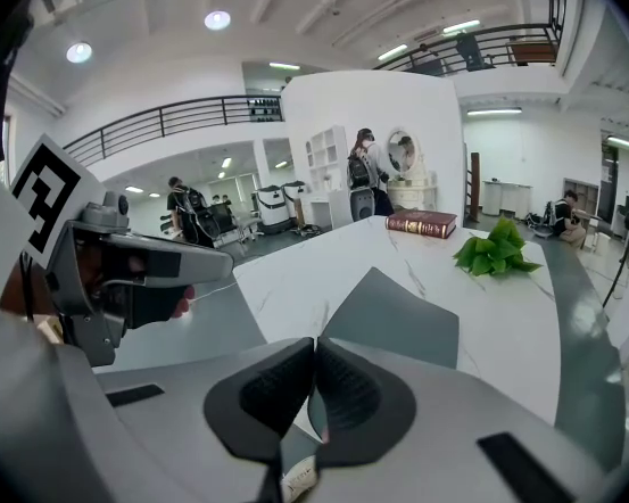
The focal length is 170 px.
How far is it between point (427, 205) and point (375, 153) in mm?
884

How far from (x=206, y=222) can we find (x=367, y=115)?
3.046m

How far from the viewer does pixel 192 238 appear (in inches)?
93.45

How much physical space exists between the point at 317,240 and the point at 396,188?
6.404ft

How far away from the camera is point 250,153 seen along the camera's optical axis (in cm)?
430.4

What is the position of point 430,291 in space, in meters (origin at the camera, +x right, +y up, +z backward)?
(0.213, -0.074, -0.277)

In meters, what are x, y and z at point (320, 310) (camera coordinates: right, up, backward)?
(0.010, -0.104, -0.296)

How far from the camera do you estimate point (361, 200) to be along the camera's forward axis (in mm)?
1912

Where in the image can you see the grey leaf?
(397, 314)

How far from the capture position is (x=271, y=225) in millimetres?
3825

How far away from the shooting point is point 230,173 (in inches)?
182.48

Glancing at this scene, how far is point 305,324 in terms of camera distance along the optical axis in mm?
267

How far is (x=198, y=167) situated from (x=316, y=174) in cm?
335.8

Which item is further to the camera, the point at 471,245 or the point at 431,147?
the point at 431,147

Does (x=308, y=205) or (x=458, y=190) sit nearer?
(x=458, y=190)

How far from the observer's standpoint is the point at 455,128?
4.663 ft

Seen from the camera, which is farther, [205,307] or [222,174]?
[222,174]

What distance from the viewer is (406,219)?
1.824 ft
